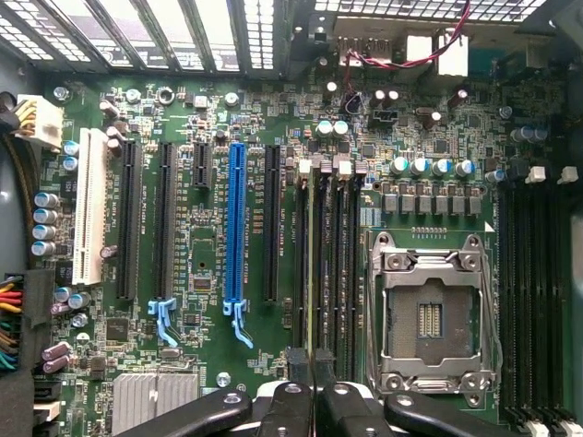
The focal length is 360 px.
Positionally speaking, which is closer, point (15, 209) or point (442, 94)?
point (15, 209)

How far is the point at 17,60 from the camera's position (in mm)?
200

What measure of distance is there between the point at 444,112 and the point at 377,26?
0.226 feet

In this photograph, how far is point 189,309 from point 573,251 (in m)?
0.238

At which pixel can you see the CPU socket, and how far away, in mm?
(429, 314), 215 mm

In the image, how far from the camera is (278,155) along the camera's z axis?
21.2 cm

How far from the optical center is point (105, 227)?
210mm

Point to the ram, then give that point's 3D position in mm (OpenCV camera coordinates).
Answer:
(312, 264), at (12, 27, 213)

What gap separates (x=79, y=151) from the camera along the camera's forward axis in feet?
0.678

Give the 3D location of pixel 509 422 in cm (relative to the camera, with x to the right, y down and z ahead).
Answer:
(12.9, 12.1, 21.2)

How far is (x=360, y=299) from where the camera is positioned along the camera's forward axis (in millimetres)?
214

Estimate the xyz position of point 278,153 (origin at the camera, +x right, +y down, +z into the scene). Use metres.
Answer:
(-0.008, -0.038, 0.212)

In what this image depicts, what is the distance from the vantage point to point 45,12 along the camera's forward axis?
0.526ft

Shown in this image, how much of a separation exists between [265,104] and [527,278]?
0.192 meters

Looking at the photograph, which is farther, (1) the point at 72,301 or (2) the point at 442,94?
(2) the point at 442,94

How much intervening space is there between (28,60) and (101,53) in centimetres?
4.4

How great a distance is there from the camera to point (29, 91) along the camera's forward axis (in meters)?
0.209

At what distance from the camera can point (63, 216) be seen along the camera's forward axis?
21.0cm
